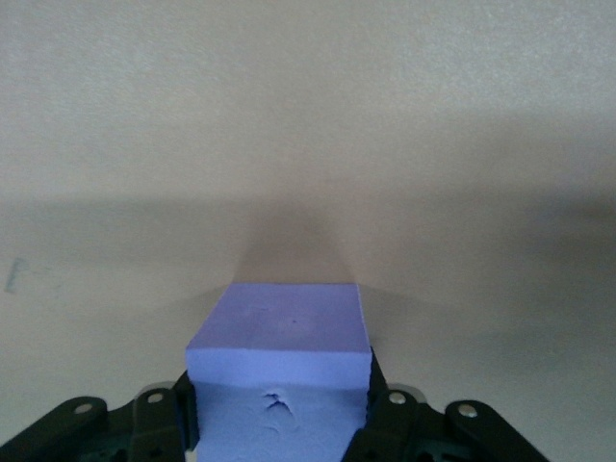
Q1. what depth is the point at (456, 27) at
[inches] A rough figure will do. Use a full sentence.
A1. Measured from the camera, the point at (456, 27) is 6 in away.

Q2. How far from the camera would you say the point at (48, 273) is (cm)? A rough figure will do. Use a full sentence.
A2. The distance from the camera to the point at (48, 273) is 17 cm.

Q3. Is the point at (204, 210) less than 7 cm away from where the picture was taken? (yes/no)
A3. No.

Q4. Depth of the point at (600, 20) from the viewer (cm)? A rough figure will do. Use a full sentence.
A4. The camera is separated from the point at (600, 20) by 14 cm.

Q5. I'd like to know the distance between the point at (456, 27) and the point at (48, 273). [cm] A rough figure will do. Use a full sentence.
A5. Between the point at (456, 27) and the point at (48, 273), the distance is 21 cm.

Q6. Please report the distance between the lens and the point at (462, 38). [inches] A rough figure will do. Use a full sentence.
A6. The point at (462, 38) is at a depth of 6 in.

